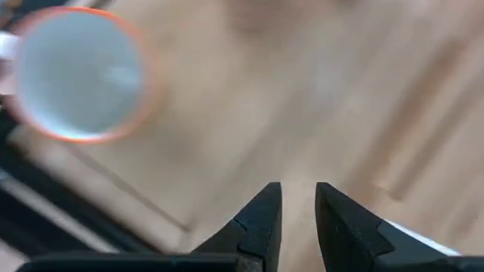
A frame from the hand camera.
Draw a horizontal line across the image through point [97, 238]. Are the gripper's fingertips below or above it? above
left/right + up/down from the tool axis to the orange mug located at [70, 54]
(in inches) left by 5.7 / up by 1.8
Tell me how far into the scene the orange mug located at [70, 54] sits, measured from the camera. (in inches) 7.6
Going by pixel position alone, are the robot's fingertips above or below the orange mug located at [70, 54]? below
